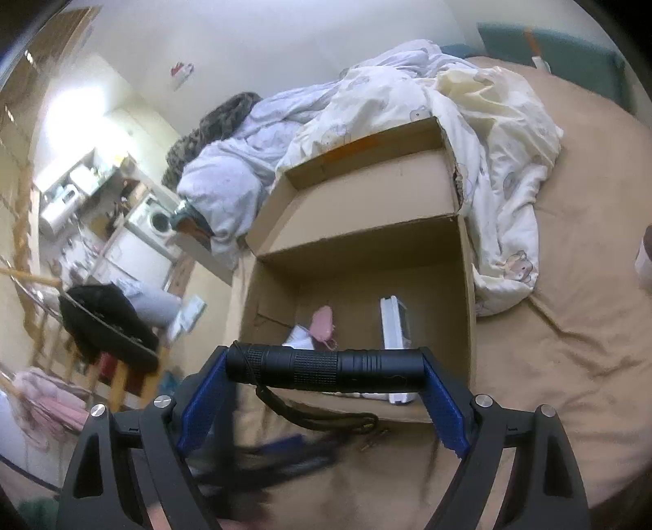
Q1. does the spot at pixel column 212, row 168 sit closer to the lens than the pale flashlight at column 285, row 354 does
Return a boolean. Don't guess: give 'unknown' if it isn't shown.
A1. unknown

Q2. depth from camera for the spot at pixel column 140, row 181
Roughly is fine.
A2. 2.4 m

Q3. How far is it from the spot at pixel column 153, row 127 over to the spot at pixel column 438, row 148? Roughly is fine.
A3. 3.9 m

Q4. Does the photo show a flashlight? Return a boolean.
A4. true

